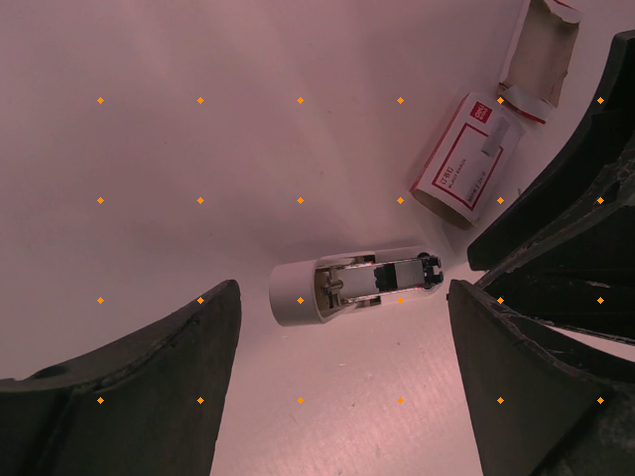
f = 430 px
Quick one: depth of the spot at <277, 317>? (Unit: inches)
5.7 inches.
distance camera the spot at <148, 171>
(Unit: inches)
It's 7.8 inches away.
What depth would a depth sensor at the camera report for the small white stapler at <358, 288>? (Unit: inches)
Looks like 7.8 inches.
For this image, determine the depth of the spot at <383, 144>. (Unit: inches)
It's roughly 8.9 inches from the lens.
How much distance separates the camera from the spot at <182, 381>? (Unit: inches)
The depth is 3.9 inches.
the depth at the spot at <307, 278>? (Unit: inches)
I'd say 5.5 inches.
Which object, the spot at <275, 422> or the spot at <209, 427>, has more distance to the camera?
Looks like the spot at <275, 422>.
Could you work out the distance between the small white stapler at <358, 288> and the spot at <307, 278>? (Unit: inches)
Roughly 2.4 inches in a straight line.
